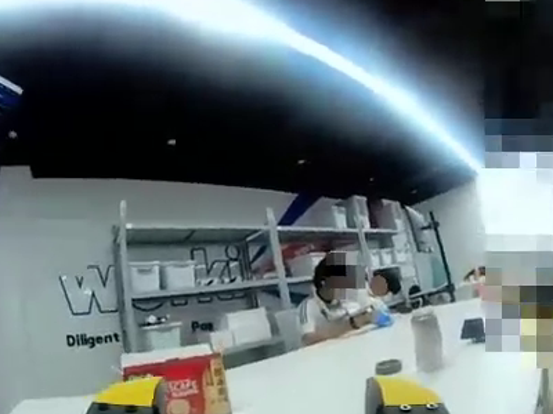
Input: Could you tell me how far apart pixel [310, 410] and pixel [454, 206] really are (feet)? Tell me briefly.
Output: Straight line: 17.3 feet.
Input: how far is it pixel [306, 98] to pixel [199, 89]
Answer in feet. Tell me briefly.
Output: About 3.2 feet.
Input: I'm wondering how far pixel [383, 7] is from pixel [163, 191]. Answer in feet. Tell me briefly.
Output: About 9.2 feet apart.
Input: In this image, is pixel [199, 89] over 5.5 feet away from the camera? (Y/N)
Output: Y
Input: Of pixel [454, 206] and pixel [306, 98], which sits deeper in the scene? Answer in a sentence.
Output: That would be pixel [454, 206].
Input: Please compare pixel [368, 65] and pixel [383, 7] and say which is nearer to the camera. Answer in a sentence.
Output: Pixel [383, 7] is closest.
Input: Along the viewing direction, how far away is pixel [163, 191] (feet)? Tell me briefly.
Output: Close to 10.2 feet.
